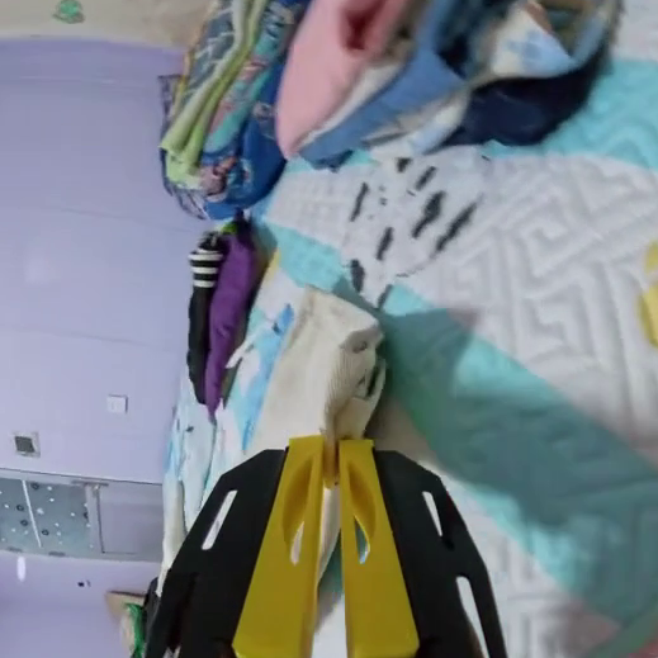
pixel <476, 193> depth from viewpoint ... 20 centimeters.
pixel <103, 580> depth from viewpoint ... 202 centimeters.
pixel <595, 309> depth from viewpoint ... 12 centimeters.
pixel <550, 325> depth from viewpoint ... 13 centimeters.
